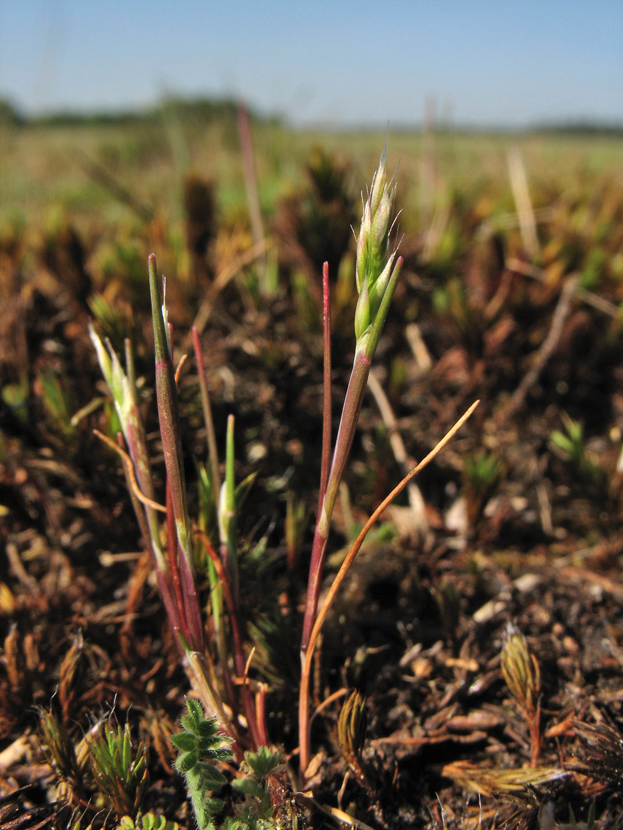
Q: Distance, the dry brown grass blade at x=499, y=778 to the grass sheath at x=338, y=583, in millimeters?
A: about 24 mm
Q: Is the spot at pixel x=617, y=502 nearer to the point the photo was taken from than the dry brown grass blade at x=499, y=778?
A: no
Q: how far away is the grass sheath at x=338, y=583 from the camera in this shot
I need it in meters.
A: about 0.055 m
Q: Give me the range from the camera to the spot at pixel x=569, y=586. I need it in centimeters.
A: about 8.4 cm
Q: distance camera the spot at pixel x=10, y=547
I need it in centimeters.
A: about 8.4 cm
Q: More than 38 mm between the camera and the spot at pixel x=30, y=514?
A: yes
